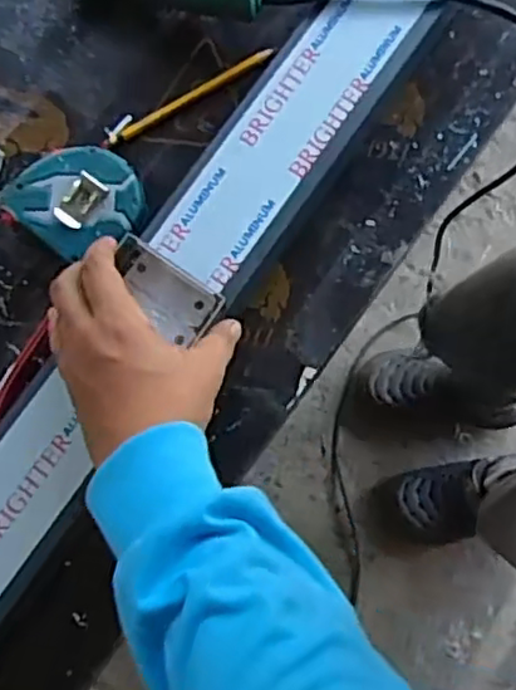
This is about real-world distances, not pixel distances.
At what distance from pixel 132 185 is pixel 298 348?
0.517 feet

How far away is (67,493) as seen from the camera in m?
0.477

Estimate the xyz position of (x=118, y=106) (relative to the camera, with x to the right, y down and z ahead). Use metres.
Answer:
(-0.103, -0.178, 0.566)

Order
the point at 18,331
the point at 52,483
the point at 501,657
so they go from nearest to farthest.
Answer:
1. the point at 52,483
2. the point at 18,331
3. the point at 501,657

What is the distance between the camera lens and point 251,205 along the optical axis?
19.75 inches

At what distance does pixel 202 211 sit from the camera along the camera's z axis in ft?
1.644

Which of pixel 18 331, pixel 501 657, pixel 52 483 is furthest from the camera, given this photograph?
pixel 501 657

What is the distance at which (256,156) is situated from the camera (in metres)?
0.506

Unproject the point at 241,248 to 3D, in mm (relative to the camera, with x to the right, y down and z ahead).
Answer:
(-11, -63, 495)

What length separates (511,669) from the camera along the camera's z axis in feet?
3.926

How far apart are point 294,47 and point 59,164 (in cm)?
17.8

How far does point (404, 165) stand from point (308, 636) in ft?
1.152

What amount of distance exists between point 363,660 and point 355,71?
0.371 meters

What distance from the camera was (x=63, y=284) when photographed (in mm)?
450

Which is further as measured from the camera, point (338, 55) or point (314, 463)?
point (314, 463)

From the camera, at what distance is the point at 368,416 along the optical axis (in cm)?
130.6

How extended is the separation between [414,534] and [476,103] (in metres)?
0.823

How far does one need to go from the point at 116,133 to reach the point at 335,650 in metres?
0.390

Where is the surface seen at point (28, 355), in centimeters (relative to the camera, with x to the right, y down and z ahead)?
(-15.6, 0.6, 52.5)

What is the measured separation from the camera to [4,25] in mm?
579

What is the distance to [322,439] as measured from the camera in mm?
1283

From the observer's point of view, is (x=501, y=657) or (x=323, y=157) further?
(x=501, y=657)

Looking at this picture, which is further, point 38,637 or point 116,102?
point 116,102
